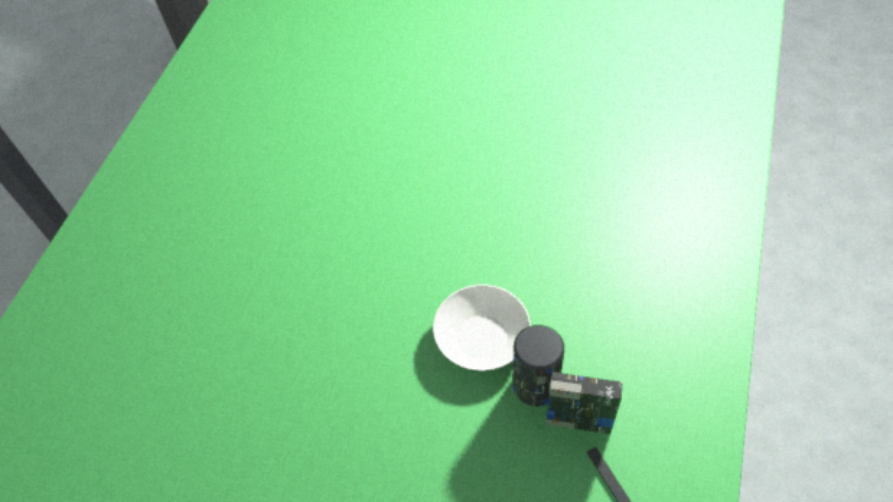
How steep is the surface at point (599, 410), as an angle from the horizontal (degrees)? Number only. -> 90
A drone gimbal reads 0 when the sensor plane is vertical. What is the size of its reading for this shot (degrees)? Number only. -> 55
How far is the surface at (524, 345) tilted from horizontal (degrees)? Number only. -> 2
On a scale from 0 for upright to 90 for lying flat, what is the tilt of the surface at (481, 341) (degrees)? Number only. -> 90
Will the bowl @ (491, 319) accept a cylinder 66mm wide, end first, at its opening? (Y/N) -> Y
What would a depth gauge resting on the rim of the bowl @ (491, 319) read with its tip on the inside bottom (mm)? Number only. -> 35
